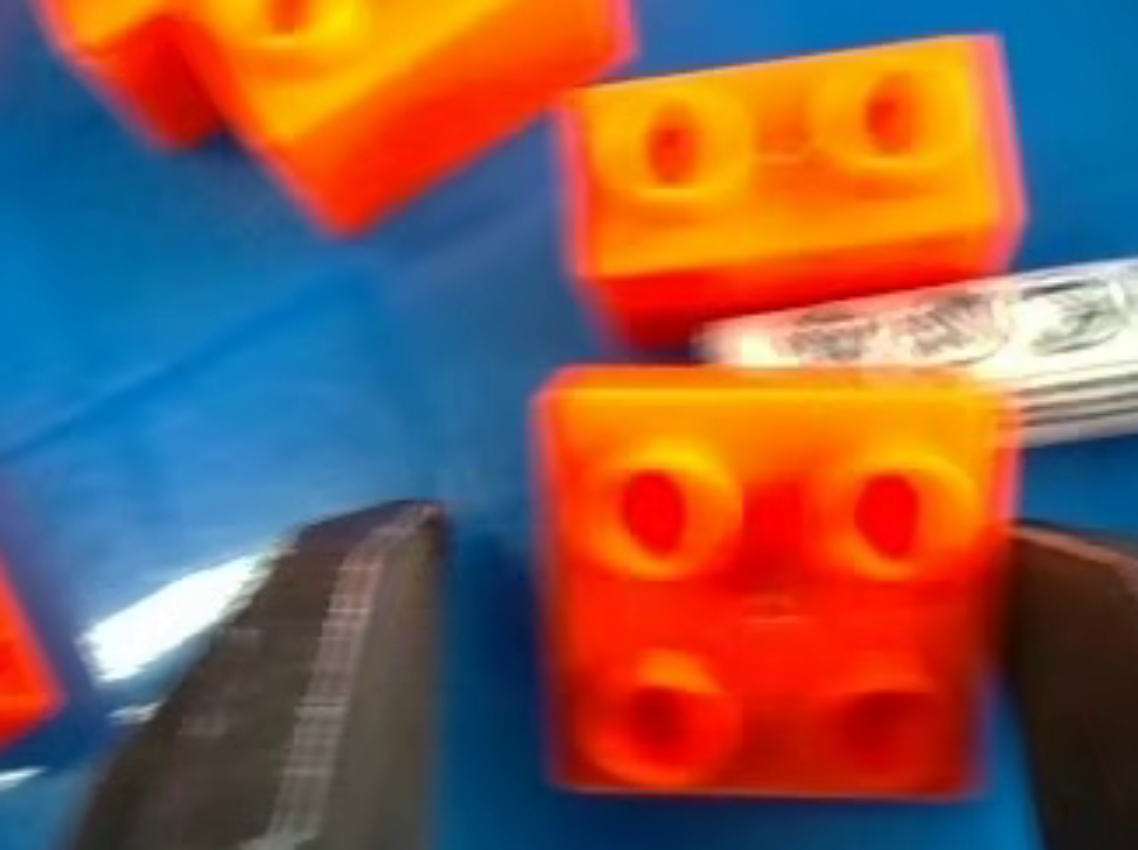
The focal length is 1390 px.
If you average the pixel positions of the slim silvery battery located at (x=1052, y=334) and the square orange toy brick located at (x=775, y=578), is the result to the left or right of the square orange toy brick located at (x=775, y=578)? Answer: Right.
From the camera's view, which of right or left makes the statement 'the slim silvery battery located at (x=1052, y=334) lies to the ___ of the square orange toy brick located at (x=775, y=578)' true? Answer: Right.
